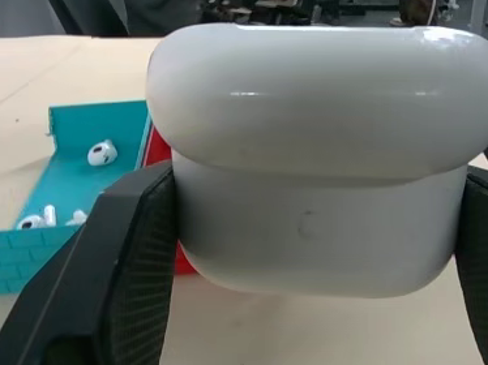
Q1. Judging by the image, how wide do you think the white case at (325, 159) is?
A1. 1.9 in

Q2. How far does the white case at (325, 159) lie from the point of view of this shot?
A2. 3.0 in

